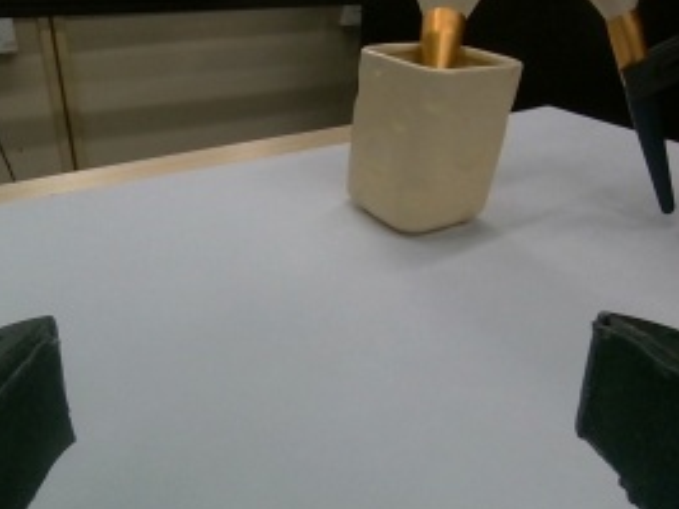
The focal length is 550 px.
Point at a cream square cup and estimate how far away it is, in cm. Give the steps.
Location: (431, 113)
Edges: (420, 231), (440, 70)
Span in pixels = sqrt((440 - 420)^2 + (231 - 70)^2) = 162 px
Actual span: about 10.1 cm
Distance = focal length * actual span / span in pixels = 550 * 10.1 / 162 = 34.3 cm
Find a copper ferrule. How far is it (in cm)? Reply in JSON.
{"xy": [443, 21], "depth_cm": 36.3}
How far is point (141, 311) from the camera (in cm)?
29.6
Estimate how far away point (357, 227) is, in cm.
38.4
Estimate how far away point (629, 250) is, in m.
0.371
